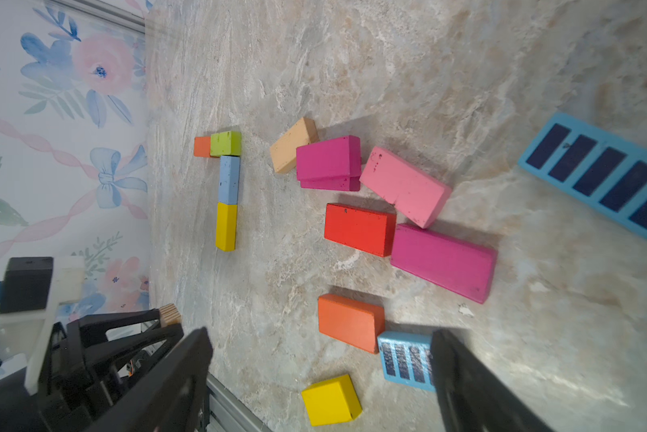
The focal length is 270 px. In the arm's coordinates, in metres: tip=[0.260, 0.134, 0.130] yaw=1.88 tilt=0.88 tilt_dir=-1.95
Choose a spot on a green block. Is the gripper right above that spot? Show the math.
Green block: at (226, 143)
Spot straight below the gripper: (441, 282)
Error right in the image ≈ -0.278 m
Error up in the image ≈ 0.121 m
Image right, in the arm's axes = (cos(yaw), sin(yaw)) = (cos(1.88), sin(1.88)) = (-0.304, 0.953)
Image up, in the arm's axes = (-sin(yaw), cos(yaw)) = (-0.953, -0.304)
Move = error right × image right + error up × image up = -0.278 × (-0.304, 0.953) + 0.121 × (-0.953, -0.304) = (-0.031, -0.302) m
Goal = tip + move = (0.260, 0.134) + (-0.031, -0.302) = (0.229, -0.168) m
Distance to move = √((-0.031)² + (-0.302)²) = 0.304 m
Lined up (within 0.02 m)? 0.304 ≥ 0.02, so no
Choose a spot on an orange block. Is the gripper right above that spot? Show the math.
Orange block: at (201, 146)
Spot straight below the gripper: (441, 282)
Error right in the image ≈ -0.359 m
Error up in the image ≈ 0.128 m
Image right, in the arm's axes = (cos(yaw), sin(yaw)) = (cos(1.88), sin(1.88)) = (-0.304, 0.953)
Image up, in the arm's axes = (-sin(yaw), cos(yaw)) = (-0.953, -0.304)
Move = error right × image right + error up × image up = -0.359 × (-0.304, 0.953) + 0.128 × (-0.953, -0.304) = (-0.013, -0.381) m
Goal = tip + move = (0.260, 0.134) + (-0.013, -0.381) = (0.247, -0.247) m
Distance to move = √((-0.013)² + (-0.381)²) = 0.381 m
Lined up (within 0.02 m)? 0.381 ≥ 0.02, so no
